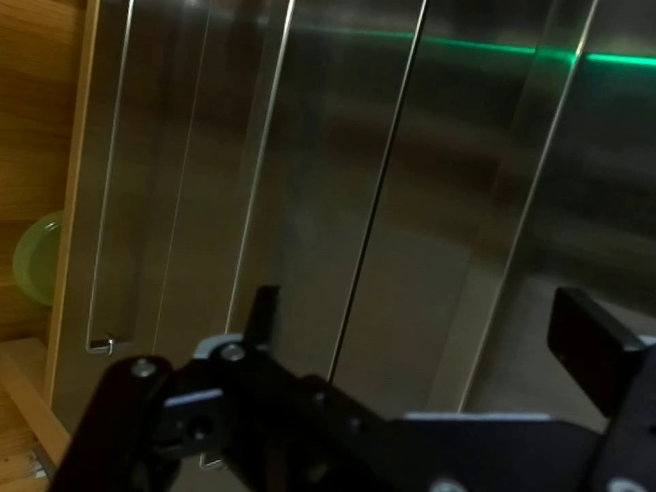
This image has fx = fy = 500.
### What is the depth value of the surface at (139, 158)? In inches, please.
20.1

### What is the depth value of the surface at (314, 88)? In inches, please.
13.8

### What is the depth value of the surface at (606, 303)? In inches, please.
9.1

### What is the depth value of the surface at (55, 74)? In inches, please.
30.3

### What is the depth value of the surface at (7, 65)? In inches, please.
28.3

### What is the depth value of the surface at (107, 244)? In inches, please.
20.8

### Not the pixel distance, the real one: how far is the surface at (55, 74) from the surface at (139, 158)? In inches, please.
15.2

